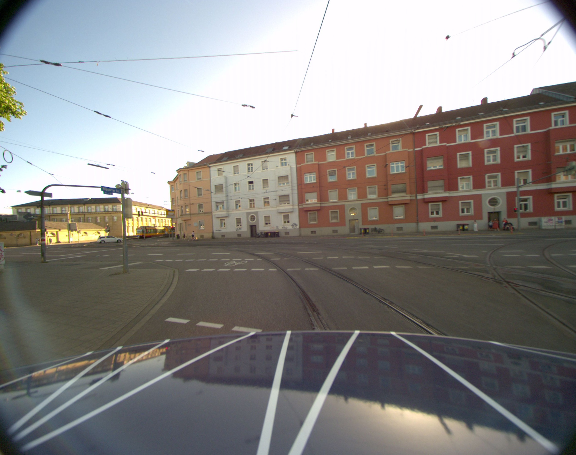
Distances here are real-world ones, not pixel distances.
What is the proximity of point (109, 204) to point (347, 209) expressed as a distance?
8602cm

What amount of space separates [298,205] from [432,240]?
22481 millimetres

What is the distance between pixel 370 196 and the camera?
32097 mm

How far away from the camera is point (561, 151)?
2463 centimetres

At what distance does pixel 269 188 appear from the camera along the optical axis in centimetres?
3693

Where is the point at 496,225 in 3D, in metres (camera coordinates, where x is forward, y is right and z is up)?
(26.15, 26.77, 0.51)

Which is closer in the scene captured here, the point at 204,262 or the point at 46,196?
the point at 204,262

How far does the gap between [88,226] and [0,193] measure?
2743 inches

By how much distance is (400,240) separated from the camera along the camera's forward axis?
17308 mm

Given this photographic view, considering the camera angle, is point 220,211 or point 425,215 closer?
point 425,215

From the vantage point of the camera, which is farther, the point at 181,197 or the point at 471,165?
the point at 181,197

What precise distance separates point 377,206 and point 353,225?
183 inches

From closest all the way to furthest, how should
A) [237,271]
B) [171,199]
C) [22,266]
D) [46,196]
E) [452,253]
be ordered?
1. [237,271]
2. [452,253]
3. [22,266]
4. [46,196]
5. [171,199]

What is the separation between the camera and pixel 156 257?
47.3ft

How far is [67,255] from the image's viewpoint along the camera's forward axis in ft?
65.5

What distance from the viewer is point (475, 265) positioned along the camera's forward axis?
6.96 m

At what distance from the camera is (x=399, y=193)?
3013 centimetres

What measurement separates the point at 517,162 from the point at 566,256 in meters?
28.4

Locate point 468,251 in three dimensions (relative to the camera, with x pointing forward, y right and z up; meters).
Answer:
(9.95, 8.81, -1.06)

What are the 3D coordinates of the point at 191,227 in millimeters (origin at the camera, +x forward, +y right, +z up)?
(42561, -20484, 492)

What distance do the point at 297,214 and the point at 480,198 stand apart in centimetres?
2591

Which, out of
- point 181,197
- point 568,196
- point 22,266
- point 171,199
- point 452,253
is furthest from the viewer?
point 171,199

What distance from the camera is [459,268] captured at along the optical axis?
6.65 m
